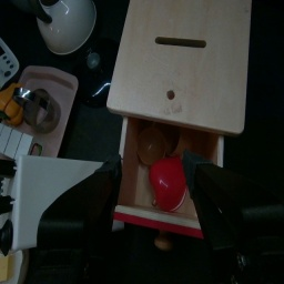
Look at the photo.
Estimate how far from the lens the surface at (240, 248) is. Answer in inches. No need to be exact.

About 3in.

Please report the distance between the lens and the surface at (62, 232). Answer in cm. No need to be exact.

7cm.

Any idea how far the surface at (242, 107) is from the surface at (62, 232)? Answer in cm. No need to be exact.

I get 19cm.

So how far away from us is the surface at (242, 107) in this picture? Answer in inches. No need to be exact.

Estimated at 7in.

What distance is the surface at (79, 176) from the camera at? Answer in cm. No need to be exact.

That's 24cm.

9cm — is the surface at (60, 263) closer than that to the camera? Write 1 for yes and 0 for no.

1

